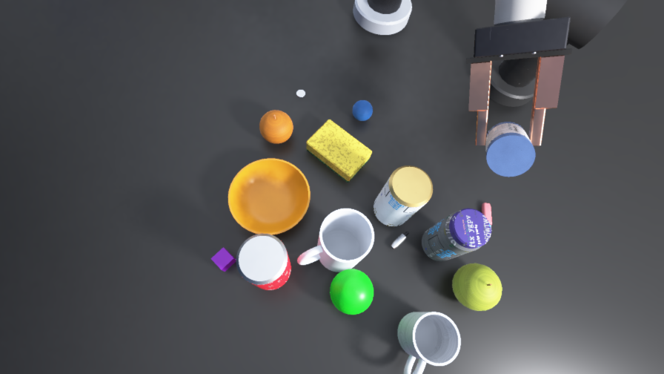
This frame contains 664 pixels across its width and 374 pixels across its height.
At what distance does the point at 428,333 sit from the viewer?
513 mm

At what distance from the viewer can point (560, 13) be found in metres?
0.509

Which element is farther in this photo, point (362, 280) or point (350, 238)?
point (350, 238)

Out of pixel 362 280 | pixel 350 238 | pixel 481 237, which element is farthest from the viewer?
pixel 350 238

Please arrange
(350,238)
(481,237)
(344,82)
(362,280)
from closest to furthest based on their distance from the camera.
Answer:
1. (481,237)
2. (362,280)
3. (350,238)
4. (344,82)

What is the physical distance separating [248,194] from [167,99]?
0.857ft

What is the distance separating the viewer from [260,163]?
0.561 meters

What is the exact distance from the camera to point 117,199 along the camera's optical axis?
553 mm

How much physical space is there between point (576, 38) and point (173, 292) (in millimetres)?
759

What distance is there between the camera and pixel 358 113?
0.619m

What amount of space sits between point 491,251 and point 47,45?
3.112 feet

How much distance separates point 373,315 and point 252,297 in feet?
0.643

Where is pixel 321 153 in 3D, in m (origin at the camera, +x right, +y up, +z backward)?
(-0.018, 0.060, -0.580)

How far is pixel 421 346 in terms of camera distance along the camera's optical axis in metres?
0.505

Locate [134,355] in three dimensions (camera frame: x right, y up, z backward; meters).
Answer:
(-0.289, -0.247, -0.474)

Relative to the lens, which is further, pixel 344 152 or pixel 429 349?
pixel 344 152

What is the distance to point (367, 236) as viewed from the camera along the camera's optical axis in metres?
0.476

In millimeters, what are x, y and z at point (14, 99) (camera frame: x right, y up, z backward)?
(-593, 163, -604)

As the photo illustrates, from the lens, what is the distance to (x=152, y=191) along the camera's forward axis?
0.563 m

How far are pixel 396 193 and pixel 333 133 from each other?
192 mm

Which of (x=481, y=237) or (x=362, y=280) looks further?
(x=362, y=280)

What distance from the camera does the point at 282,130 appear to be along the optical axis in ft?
1.876

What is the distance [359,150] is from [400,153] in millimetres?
94
